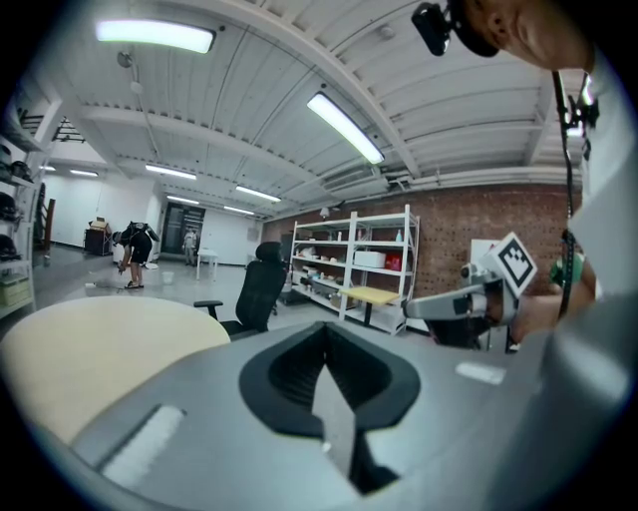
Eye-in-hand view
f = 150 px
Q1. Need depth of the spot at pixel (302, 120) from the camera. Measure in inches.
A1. I'd say 60.9 in.

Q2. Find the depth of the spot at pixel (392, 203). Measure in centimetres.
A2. The camera is 255.3 cm from the spot at pixel (392, 203).

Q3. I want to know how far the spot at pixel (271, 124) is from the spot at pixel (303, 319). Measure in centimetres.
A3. Around 286.4 cm, point to point.

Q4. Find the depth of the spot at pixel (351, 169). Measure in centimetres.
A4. 246.0 cm, roughly.

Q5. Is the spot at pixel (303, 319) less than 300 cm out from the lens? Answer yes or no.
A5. yes

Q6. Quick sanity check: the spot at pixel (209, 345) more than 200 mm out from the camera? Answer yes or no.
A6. yes

